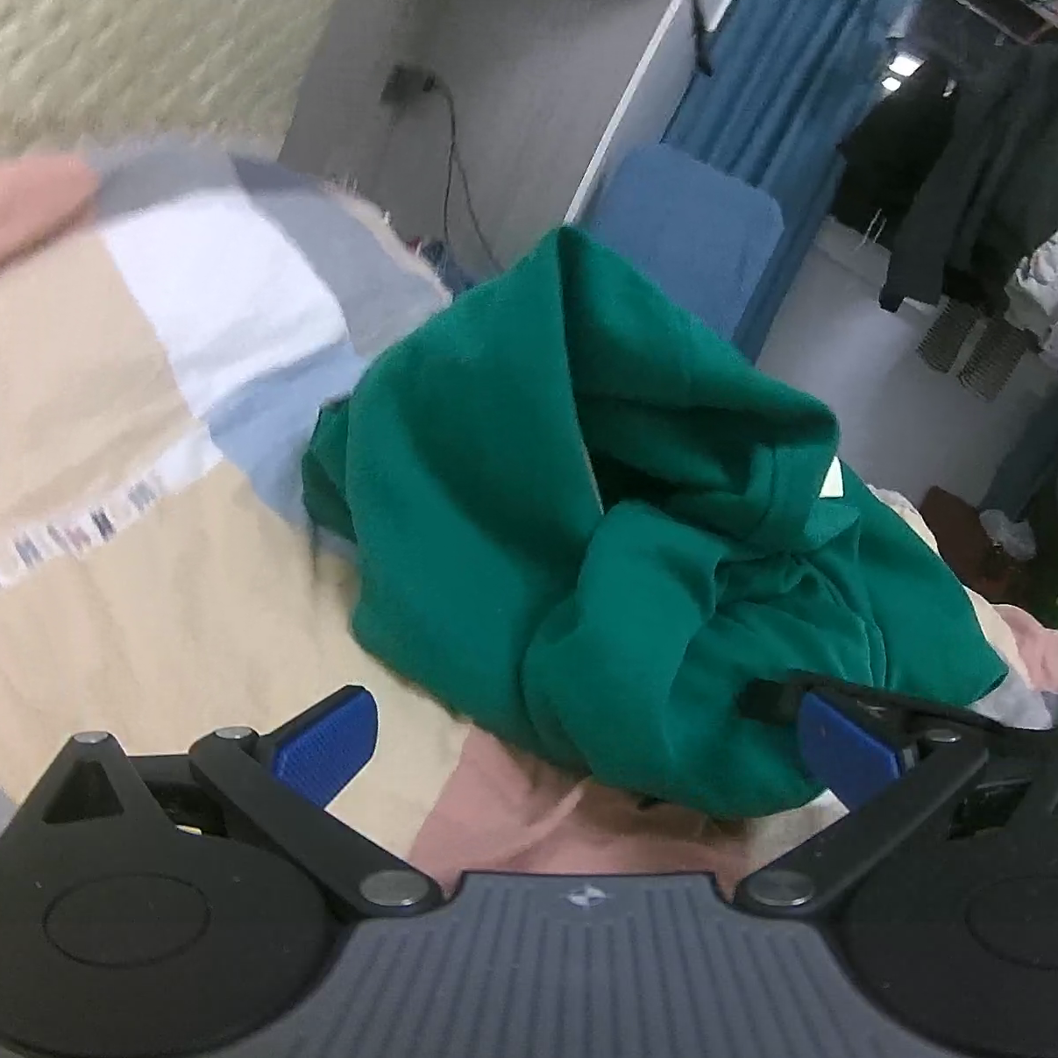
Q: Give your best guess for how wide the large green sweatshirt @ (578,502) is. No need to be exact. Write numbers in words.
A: twenty-six centimetres
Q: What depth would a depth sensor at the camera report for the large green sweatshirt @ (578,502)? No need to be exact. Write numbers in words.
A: thirty-five centimetres
